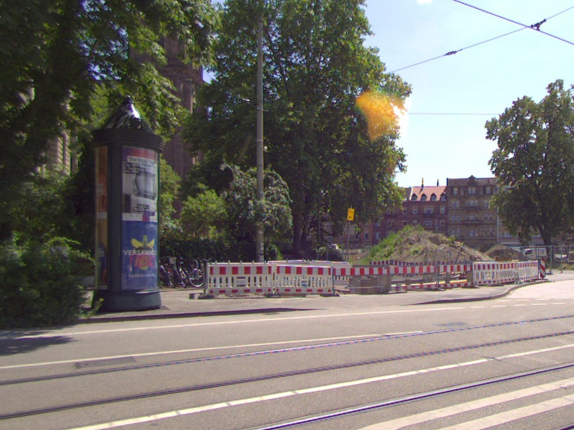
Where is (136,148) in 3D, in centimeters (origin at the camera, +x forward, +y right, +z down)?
(1354, -370, -158)

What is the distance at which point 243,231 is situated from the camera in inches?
973

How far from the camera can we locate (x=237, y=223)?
2397 cm

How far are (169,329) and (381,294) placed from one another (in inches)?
330

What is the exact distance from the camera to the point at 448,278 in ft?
80.2

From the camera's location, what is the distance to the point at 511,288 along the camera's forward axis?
19.0m

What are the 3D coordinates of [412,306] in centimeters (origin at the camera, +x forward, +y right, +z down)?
(1289, 332, 234)

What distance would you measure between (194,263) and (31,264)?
944 cm

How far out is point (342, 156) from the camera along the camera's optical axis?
3360cm

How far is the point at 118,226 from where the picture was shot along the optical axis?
13.2 m

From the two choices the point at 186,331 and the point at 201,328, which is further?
the point at 201,328

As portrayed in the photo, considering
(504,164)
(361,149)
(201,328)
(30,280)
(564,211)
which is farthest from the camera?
(504,164)

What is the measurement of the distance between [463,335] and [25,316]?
909 cm

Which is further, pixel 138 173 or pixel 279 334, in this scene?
pixel 138 173

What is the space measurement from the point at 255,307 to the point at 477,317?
589 centimetres

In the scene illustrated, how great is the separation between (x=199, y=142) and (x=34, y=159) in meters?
19.4

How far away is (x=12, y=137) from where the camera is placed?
12.5 m

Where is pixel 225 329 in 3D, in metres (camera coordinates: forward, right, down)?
(9.70, -1.12, 2.09)

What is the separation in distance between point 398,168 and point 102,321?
26.8 m

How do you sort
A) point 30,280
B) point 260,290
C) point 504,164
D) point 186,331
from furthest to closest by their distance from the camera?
1. point 504,164
2. point 260,290
3. point 30,280
4. point 186,331

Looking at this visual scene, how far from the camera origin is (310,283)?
68.9 ft

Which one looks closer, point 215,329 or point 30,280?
point 215,329

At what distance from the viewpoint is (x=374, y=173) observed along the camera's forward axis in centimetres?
3821
